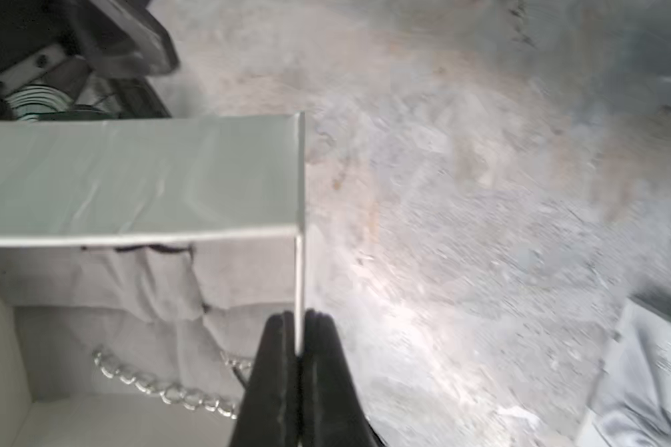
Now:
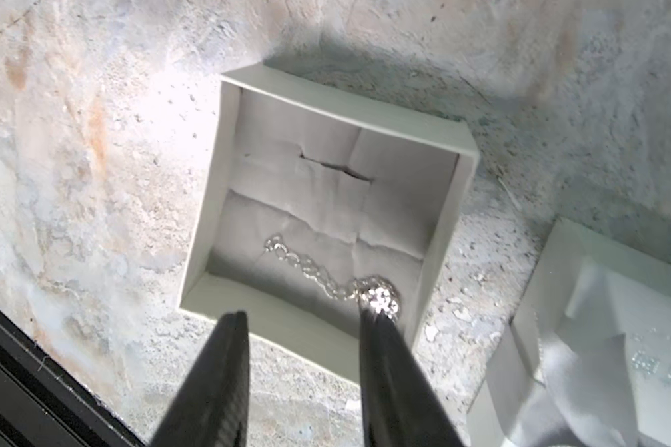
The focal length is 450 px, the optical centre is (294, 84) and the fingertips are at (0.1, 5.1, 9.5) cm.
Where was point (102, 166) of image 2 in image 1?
[372, 237]
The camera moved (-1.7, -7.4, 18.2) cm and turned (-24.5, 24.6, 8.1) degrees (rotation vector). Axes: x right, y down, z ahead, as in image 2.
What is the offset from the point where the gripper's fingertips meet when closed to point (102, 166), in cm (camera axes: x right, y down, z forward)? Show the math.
Same point in image 1: (372, 237)
Lens distortion: small, but non-square pixels can throw off triangulation
Depth by eye ≈ 17.7 cm
Right of the camera ≈ -7.6 cm
Down from the camera ≈ 3.0 cm
Offset = (right, down, depth) − fingertips = (-7.6, 3.0, 17.7) − (0.1, 5.1, 9.5) = (-7.7, -2.1, 8.2) cm
Between the fingers? no
